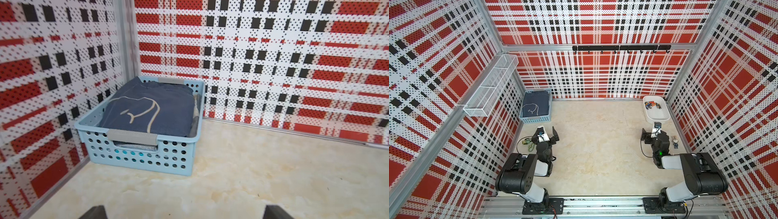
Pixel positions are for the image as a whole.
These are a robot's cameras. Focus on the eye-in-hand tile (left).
Would moving the gripper 9 centimetres in its pointing direction leave it still before the light-blue perforated basket @ <138, 157>? True or false?
true

In this wrist-cam shot, is the light-blue perforated basket @ <138, 157> right of the fingers? True or false?
false

